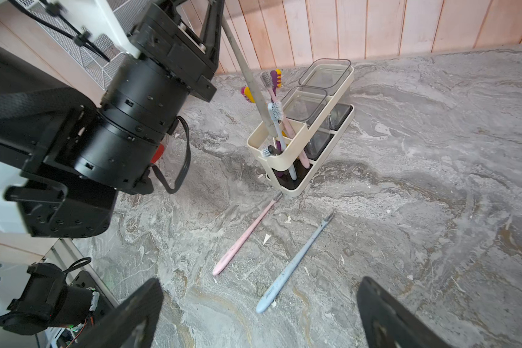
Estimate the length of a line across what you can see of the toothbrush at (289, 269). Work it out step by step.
Actual size ≈ 18.6 cm
Opposite edges: (257, 312), (333, 212)
Apparent size = √((333 − 257)² + (312 − 212)²) = 126 px
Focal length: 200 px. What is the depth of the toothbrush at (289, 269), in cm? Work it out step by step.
Distance from the camera = focal length × actual size / apparent size = 200 × 18.6 / 126 = 29.5 cm
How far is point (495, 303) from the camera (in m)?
0.224
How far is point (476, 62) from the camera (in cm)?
39.5
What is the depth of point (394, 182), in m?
0.334
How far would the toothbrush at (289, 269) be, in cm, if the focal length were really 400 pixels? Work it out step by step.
Distance from the camera = focal length × actual size / apparent size = 400 × 18.6 / 126 = 59.0 cm
